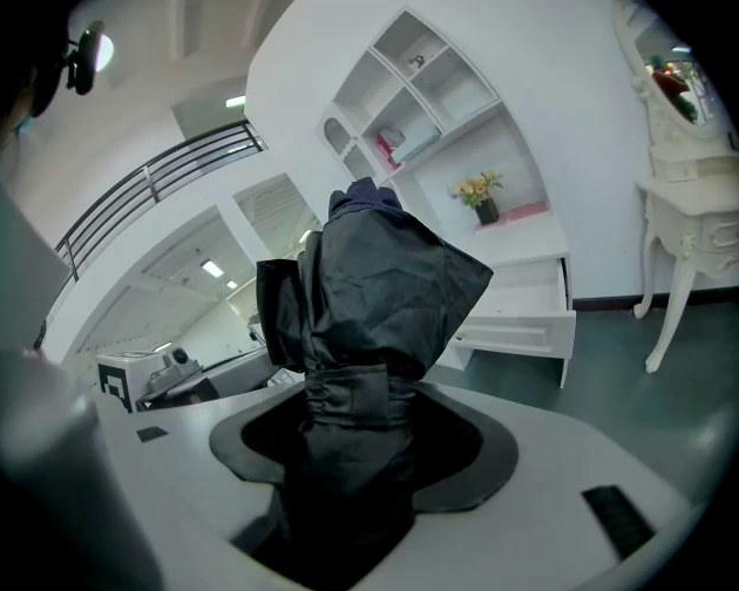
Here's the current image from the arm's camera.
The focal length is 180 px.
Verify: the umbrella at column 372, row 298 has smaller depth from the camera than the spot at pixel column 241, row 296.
yep

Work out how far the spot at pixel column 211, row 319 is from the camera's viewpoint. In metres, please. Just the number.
4.571

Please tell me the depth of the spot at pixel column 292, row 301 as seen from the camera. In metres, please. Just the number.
0.099

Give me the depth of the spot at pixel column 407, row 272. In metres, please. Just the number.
0.093

